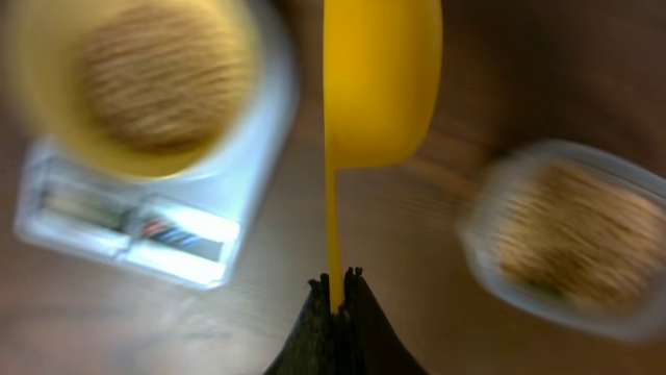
The distance between the lens and point column 535, row 347 is 12.9 in.
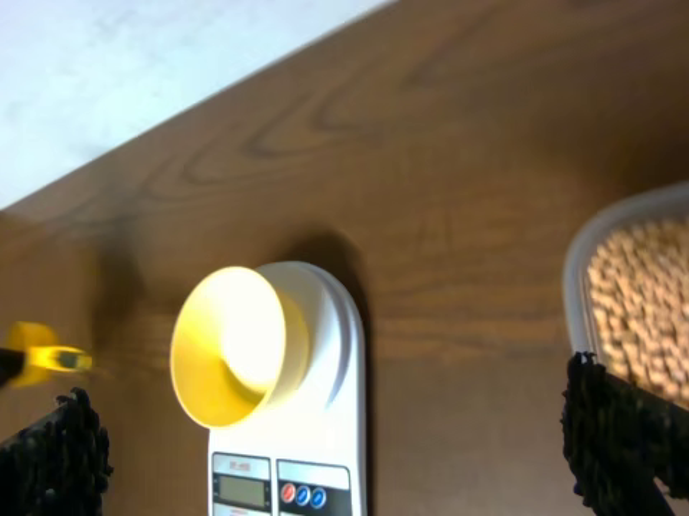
The distance between the lens and point column 72, row 136 is 26.3 in.
